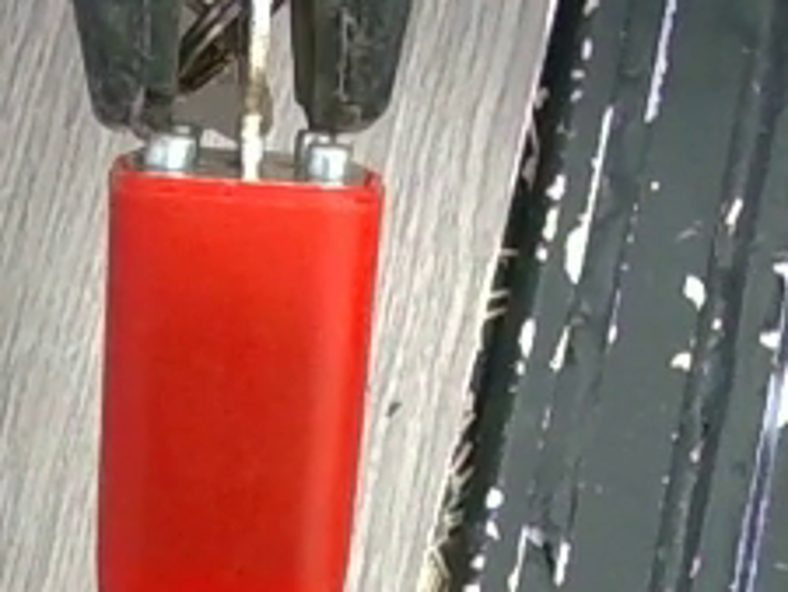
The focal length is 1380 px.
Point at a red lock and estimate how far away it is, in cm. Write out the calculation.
Position in the image: (236, 355)
Opposite edges: (105, 389), (364, 407)
Span in the image = √((364 − 105)² + (407 − 389)²) = 260 px
Actual span ≈ 1.7 cm
Distance from the camera = focal length × actual span / span in the image = 1380 × 1.7 / 260 = 9.0 cm
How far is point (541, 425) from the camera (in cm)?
29.1
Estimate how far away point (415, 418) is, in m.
0.285
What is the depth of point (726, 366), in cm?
30.0
